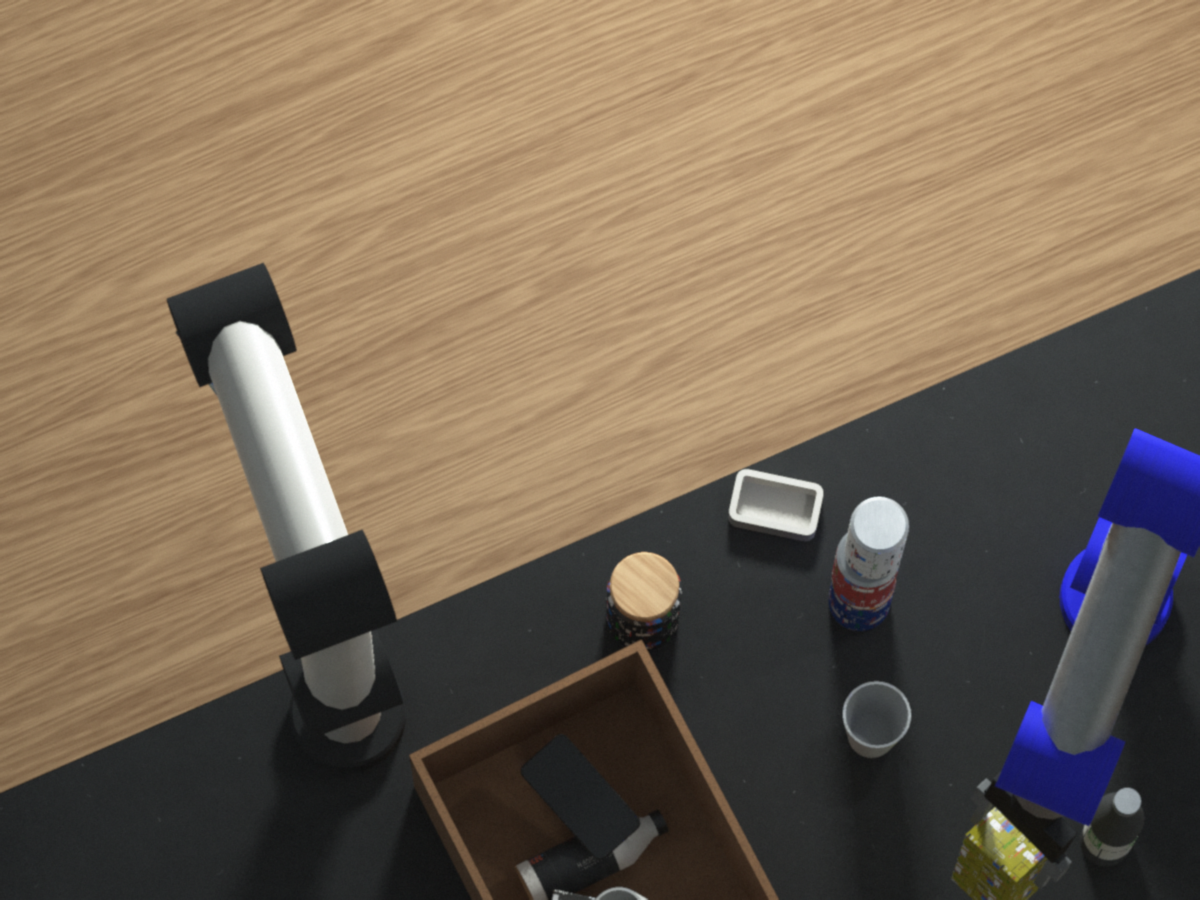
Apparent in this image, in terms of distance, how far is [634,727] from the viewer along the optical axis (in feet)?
18.115

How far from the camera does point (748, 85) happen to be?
6765 mm

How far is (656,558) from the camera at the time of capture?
5428 mm

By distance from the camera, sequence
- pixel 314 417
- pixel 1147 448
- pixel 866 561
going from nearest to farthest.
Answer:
1. pixel 1147 448
2. pixel 866 561
3. pixel 314 417

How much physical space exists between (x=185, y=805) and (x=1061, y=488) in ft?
3.666

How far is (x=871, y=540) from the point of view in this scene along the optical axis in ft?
17.179

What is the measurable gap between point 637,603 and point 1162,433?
2.304 feet

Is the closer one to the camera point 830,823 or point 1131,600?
point 1131,600

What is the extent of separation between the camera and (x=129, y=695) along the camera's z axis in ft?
21.342

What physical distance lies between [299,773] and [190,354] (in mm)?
680

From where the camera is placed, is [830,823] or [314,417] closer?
[830,823]

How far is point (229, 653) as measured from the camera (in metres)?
6.523

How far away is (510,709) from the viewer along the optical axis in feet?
17.571

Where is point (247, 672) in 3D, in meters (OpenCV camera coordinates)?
(-0.494, 0.312, 6.515)

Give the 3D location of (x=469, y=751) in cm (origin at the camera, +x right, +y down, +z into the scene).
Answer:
(-15.2, 35.2, 542.9)

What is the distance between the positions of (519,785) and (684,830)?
0.202 metres

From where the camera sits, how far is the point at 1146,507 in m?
4.844

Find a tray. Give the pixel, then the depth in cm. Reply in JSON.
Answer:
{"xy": [775, 505], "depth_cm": 559.9}

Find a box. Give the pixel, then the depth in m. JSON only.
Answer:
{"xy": [997, 861], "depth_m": 5.244}
